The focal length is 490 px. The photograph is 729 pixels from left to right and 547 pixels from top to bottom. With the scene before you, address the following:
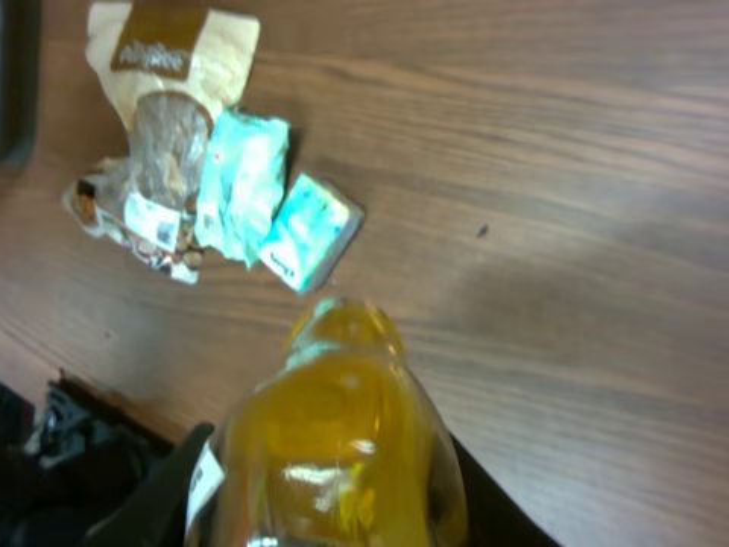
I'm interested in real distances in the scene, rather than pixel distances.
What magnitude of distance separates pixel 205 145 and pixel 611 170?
295 millimetres

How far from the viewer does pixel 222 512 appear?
71mm

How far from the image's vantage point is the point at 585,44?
0.946 ft

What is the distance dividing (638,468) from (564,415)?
4.8 cm

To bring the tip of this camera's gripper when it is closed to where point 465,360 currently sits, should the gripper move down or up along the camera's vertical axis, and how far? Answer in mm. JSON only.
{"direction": "down", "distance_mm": 24}

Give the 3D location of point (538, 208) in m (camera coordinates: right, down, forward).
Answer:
(0.106, -0.040, 0.308)

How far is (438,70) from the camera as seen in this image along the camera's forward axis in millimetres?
326

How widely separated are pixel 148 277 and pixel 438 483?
449mm

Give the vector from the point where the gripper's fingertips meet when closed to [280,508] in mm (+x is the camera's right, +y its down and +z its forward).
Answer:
(-6, -2, -26)

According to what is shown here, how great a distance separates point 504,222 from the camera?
31.7 cm

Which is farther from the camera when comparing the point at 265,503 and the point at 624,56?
the point at 624,56

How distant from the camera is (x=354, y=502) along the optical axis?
6.9 cm

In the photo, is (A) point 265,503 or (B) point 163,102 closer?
(A) point 265,503

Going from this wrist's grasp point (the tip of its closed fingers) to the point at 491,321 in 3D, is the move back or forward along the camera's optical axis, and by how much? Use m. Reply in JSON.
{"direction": "forward", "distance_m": 0.232}

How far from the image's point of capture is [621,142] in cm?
28.5

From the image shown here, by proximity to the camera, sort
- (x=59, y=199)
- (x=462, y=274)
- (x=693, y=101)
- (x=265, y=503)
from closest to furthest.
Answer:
1. (x=265, y=503)
2. (x=693, y=101)
3. (x=462, y=274)
4. (x=59, y=199)

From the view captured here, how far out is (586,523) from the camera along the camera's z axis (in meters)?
0.311

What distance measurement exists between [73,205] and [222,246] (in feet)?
0.474

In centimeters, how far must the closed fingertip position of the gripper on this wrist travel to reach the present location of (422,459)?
2.2

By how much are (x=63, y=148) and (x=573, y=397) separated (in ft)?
1.768

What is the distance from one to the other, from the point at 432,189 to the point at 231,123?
0.158 metres

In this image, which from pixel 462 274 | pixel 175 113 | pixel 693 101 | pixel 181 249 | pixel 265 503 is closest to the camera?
pixel 265 503

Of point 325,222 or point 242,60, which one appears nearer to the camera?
point 325,222

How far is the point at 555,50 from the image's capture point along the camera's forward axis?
11.63 inches

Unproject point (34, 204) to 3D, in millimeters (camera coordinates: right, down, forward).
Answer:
(-382, -80, 544)

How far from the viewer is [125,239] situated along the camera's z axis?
1.400ft

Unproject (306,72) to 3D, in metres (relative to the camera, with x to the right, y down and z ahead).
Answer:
(-0.045, -0.153, 0.370)
